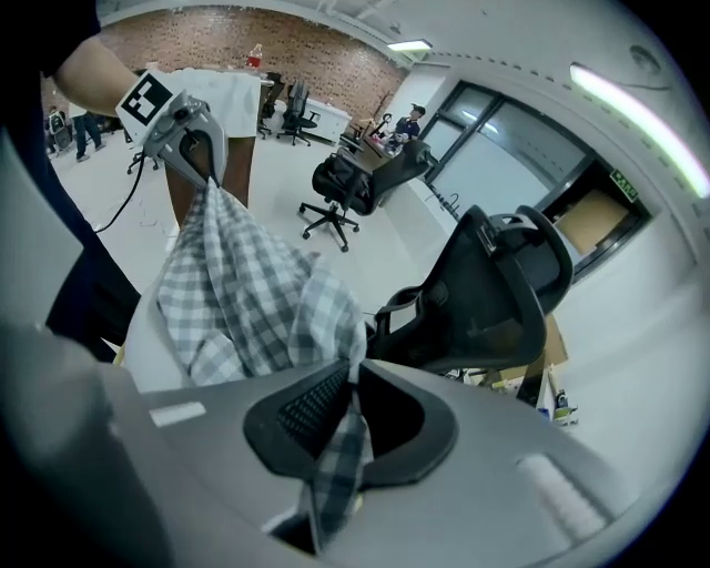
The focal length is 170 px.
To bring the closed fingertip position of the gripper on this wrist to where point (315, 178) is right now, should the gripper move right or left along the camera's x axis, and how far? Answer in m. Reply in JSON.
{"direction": "left", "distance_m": 0.310}

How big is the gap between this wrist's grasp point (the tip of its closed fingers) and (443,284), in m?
0.618

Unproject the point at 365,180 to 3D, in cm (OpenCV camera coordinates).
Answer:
(7.3, -79.8, 125.0)

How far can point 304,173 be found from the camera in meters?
2.033

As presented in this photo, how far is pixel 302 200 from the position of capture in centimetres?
171.3

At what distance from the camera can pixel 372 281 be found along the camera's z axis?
1.562m

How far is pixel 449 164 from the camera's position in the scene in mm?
2242

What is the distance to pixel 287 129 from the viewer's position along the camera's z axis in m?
2.448

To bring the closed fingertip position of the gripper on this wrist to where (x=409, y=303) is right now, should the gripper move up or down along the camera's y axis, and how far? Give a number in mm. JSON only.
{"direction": "down", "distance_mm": 50}

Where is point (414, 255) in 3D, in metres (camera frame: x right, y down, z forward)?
(0.739, -0.288, 2.067)

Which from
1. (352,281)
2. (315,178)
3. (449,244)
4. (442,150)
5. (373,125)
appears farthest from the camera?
(373,125)

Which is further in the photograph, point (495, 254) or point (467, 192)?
point (467, 192)

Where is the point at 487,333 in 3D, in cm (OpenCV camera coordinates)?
(29.3, 12.4, 30.9)

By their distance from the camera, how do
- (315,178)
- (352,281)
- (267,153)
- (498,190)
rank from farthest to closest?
(267,153)
(498,190)
(352,281)
(315,178)

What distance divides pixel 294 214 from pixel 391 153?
4.852 feet

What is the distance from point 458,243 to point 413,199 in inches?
71.22

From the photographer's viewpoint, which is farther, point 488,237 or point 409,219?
point 409,219

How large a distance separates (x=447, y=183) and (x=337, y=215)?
2.053m

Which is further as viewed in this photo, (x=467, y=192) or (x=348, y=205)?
(x=467, y=192)

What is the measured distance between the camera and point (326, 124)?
2700 millimetres

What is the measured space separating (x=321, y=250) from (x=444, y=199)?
2225mm

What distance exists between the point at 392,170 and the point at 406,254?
3.582 feet

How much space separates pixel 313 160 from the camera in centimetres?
235.9

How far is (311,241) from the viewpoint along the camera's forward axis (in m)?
1.472

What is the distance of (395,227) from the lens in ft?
7.584

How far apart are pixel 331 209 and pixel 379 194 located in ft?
1.788

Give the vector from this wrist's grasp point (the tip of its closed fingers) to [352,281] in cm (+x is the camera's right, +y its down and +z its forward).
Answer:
(-3.1, -2.7, 134.4)
